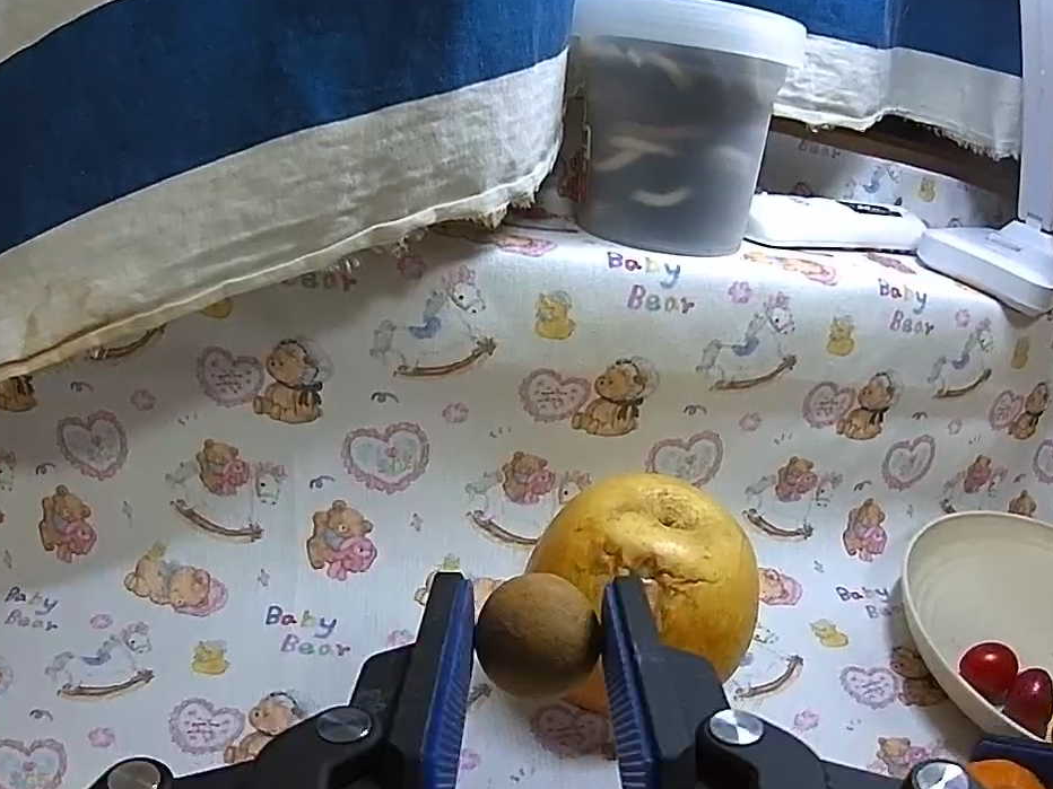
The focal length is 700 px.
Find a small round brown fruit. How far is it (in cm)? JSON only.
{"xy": [539, 652], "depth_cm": 11.2}
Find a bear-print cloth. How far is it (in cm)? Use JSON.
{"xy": [81, 566], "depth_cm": 26.3}
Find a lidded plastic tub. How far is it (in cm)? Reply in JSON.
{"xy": [680, 125], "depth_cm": 25.5}
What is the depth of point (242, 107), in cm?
18.6
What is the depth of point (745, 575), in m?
0.226
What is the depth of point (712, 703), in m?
0.082
